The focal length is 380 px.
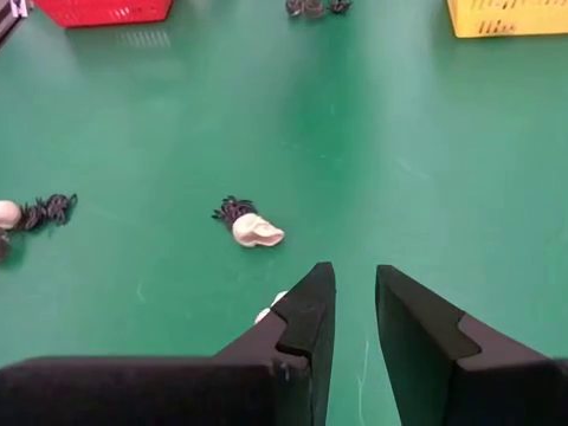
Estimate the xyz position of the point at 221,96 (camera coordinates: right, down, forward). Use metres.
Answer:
(-0.058, -0.111, 0.371)

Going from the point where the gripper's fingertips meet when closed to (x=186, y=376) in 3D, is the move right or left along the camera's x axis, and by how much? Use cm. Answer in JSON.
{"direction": "left", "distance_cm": 3.0}

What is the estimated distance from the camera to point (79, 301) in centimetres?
27.3

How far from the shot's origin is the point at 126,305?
265 mm

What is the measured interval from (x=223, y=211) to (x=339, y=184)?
3.56 inches

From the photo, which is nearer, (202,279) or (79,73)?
(202,279)

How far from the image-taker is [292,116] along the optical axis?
0.342 m

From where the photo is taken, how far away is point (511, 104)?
1.018 feet

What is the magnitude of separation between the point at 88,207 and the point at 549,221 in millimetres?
346

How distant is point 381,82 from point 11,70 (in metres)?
0.399

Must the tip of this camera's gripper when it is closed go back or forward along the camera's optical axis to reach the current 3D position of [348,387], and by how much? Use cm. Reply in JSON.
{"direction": "forward", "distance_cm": 10.4}

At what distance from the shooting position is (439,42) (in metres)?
0.368

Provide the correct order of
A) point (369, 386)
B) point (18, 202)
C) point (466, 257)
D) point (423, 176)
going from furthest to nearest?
point (18, 202)
point (423, 176)
point (466, 257)
point (369, 386)

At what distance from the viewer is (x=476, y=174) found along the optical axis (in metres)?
0.278

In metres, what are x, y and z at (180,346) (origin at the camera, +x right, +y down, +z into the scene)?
(-0.063, 0.082, 0.243)

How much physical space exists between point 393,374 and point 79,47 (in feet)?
1.640

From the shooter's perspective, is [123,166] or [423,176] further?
[123,166]

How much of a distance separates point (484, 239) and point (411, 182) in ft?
0.220

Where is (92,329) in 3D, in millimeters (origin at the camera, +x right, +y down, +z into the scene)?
(-123, 75, 259)

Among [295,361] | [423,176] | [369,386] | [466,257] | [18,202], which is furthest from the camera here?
[18,202]

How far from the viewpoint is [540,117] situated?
29.8cm

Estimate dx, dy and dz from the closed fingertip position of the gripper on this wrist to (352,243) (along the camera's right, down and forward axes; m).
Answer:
(0.026, 0.002, 0.156)

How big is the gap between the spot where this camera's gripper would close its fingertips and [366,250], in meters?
0.155

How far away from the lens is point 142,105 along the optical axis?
382 millimetres

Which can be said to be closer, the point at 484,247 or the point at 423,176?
the point at 484,247

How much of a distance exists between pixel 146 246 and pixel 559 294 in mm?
279

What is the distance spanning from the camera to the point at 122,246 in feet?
0.962
